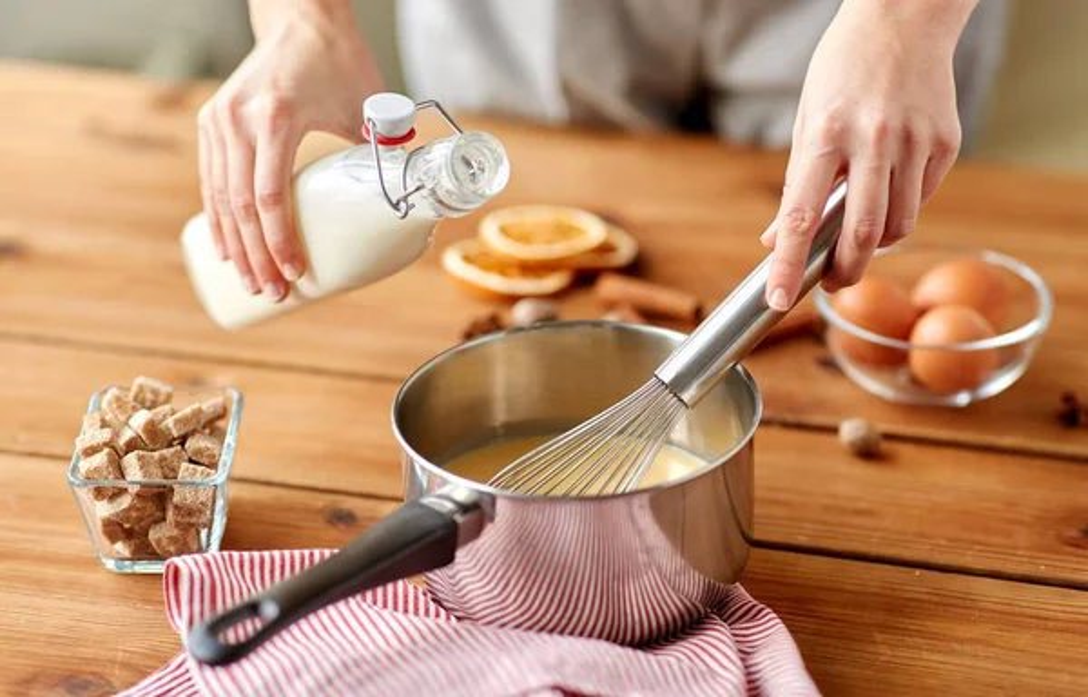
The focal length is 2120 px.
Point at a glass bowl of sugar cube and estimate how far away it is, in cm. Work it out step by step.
Pixel: (155, 471)
Edges: (122, 572), (182, 387)
Size in pixels = sqrt((182 - 122)^2 + (572 - 387)^2) = 194 px
Actual size: about 9.2 cm
Depth = focal length * actual size / size in pixels = 2120 * 9.2 / 194 = 100.5 cm
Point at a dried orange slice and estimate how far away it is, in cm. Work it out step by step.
Pixel: (501, 273)
Edges: (443, 258), (564, 287)
Size in pixels = sqrt((564 - 443)^2 + (287 - 258)^2) = 124 px
Actual size: about 7.4 cm
Depth = focal length * actual size / size in pixels = 2120 * 7.4 / 124 = 126.5 cm
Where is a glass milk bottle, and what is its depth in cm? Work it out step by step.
Pixel: (359, 213)
Edges: (200, 300), (490, 137)
Size in pixels = sqrt((490 - 200)^2 + (300 - 137)^2) = 333 px
Actual size: about 15.9 cm
Depth = focal length * actual size / size in pixels = 2120 * 15.9 / 333 = 101.2 cm
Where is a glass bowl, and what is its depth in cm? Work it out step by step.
Pixel: (900, 371)
Edges: (827, 345), (1052, 313)
Size in pixels = sqrt((1052 - 827)^2 + (345 - 313)^2) = 227 px
Actual size: about 12.5 cm
Depth = focal length * actual size / size in pixels = 2120 * 12.5 / 227 = 116.7 cm
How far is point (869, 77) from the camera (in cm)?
96.5
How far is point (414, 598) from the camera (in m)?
0.972
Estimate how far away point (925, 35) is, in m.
0.986
